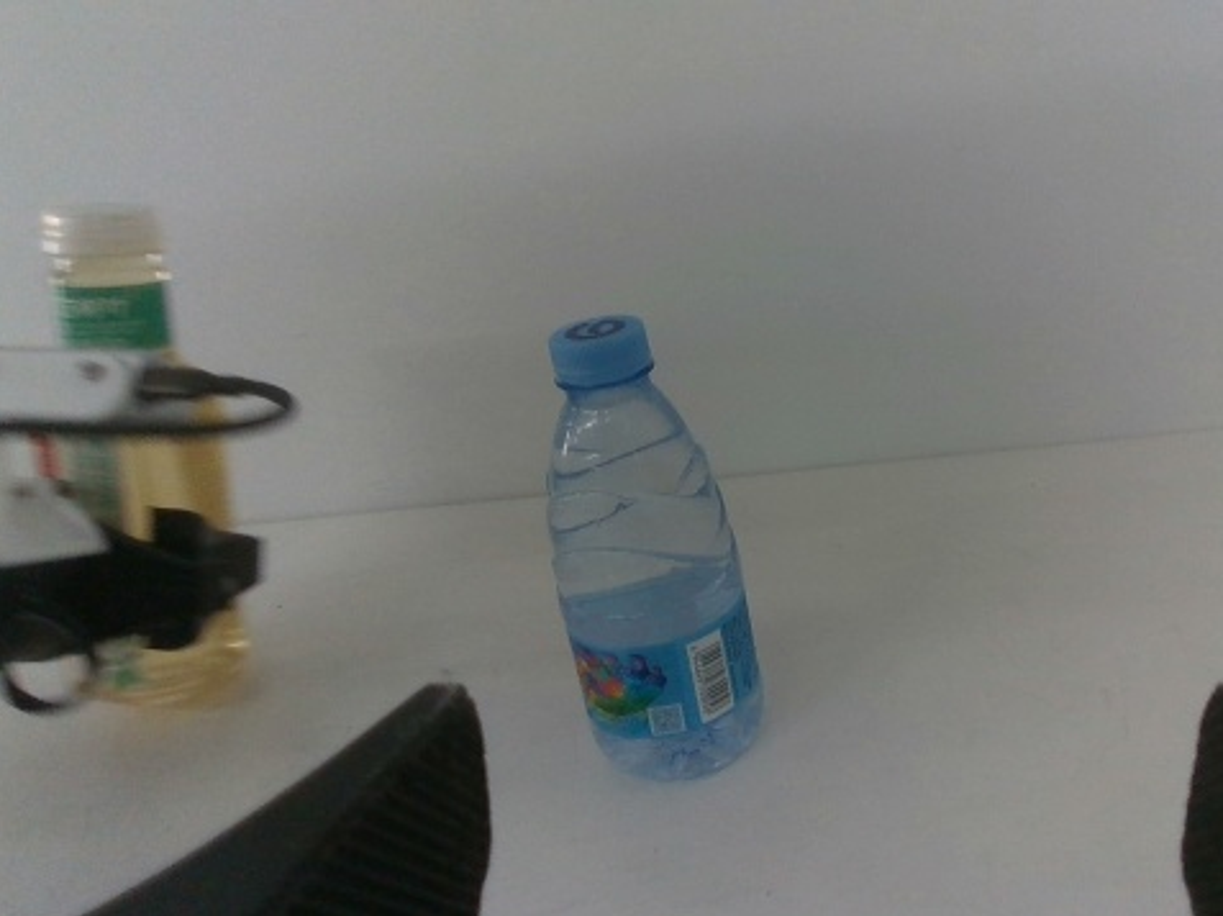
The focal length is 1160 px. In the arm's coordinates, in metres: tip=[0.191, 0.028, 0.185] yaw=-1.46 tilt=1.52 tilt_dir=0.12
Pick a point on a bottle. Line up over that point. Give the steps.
Bottle: at (649, 568)
Spot straight below the gripper: below the picture
Error right in the picture ≈ -0.062 m
Error up in the picture ≈ 0.242 m
Picture right, in the arm's axes = (cos(yaw), sin(yaw)) = (cos(-1.46), sin(-1.46)) = (0.111, -0.994)
Picture up, in the arm's axes = (-sin(yaw), cos(yaw)) = (0.994, 0.111)
Move = error right * picture right + error up * picture up = -0.062 * (0.111, -0.994) + 0.242 * (0.994, 0.111) = (0.234, 0.088) m
Target = tip + move = (0.191, 0.028) + (0.234, 0.088) = (0.425, 0.116) m
Length of the move = sqrt(0.234^2 + 0.088^2) = 0.250 m
Already lined up (within 0.02 m)? 0.250 >= 0.02, so no
